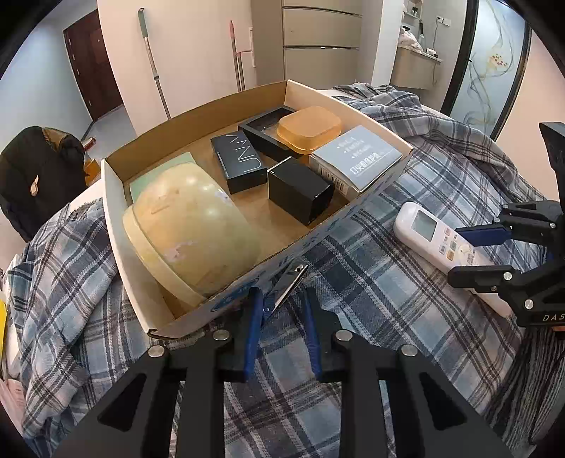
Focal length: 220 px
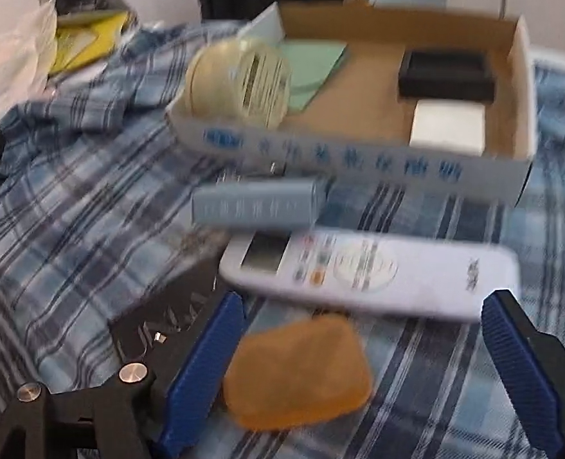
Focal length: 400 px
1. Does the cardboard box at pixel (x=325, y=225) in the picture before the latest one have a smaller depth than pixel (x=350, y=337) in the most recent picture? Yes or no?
yes
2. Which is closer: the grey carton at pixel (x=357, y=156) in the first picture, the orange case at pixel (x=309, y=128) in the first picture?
the grey carton
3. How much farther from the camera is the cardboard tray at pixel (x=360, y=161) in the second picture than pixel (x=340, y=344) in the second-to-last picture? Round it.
0.15 metres
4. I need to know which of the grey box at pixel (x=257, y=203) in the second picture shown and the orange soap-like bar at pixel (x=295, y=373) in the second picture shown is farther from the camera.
the grey box
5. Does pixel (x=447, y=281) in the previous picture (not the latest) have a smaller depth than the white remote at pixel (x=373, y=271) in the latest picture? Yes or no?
yes
